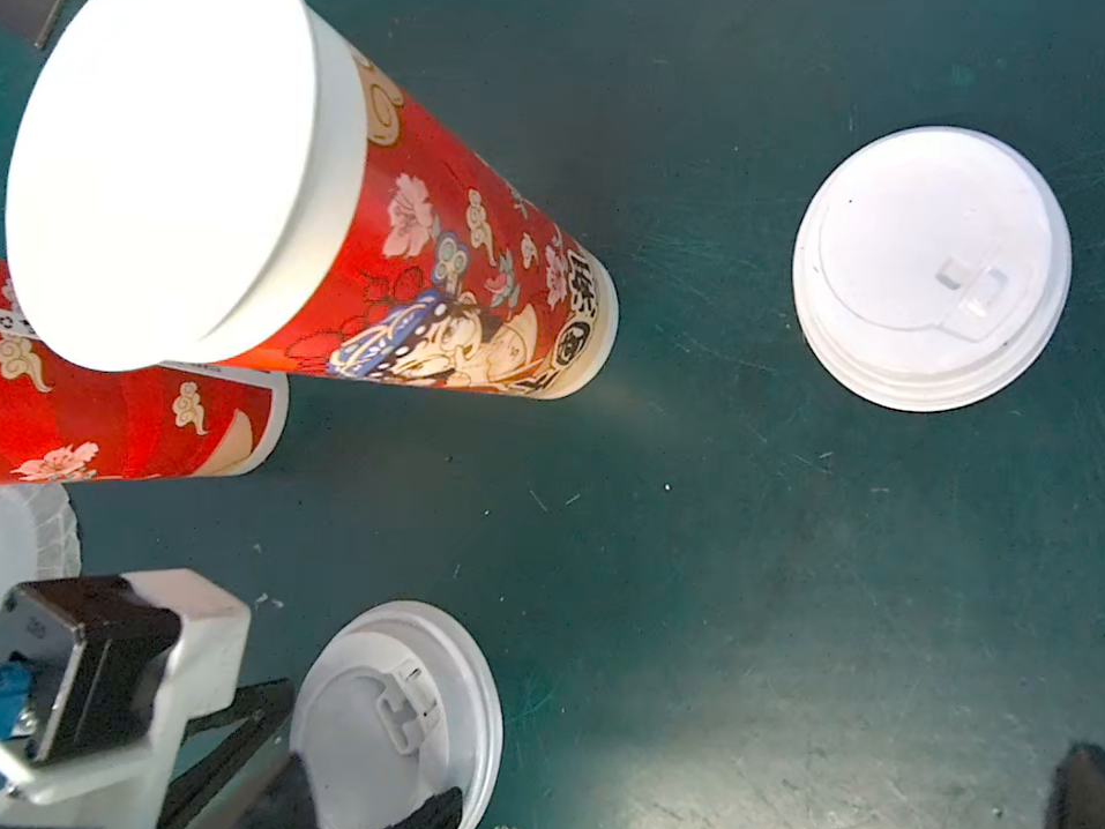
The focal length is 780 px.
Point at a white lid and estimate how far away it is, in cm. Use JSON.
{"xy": [931, 241], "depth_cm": 25.8}
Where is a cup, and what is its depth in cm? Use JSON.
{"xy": [245, 213], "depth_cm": 15.3}
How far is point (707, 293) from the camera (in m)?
0.300
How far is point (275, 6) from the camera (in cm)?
15.8
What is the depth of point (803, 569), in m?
0.270
